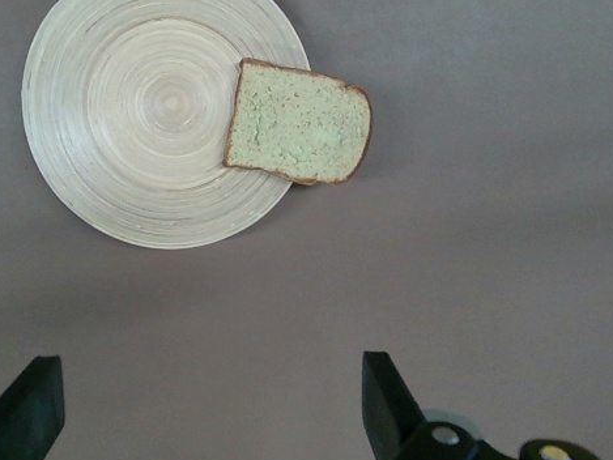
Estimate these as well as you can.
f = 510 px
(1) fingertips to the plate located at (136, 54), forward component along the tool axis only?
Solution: 39.5 centimeters.
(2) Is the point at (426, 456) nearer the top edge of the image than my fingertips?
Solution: No.
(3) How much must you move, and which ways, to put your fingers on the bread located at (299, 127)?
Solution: Right 6.3 centimeters / up 7.6 centimeters / forward 35.3 centimeters.
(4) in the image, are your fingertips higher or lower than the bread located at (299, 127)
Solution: Lower.
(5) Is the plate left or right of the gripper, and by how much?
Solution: Left 10.9 centimeters.
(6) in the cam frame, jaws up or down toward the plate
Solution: Up.
